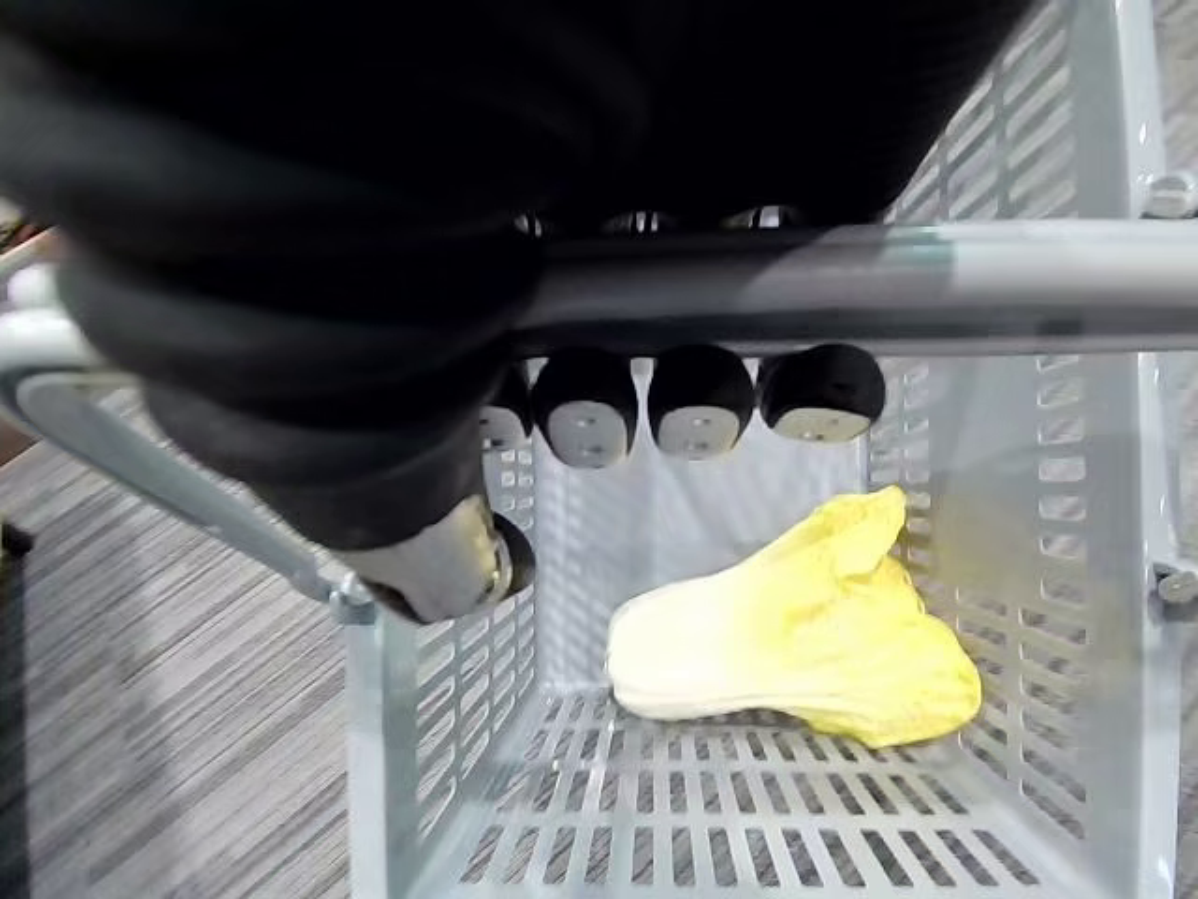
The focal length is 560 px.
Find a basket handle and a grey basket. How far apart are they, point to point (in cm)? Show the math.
Basket handle: pixel (897, 293), depth ≈ 7.3 cm
Grey basket: pixel (1105, 562), depth ≈ 18.4 cm
Gap in the image plane ≈ 14.1 cm
Depth gap = 18.4 - 7.3 = 11.1 cm
Distance = √(gap in the image plane² + depth gap²) = √(14.1² + 11.1²) = 17.9 cm
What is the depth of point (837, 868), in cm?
20.9
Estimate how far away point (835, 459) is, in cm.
34.5
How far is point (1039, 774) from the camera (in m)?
0.218
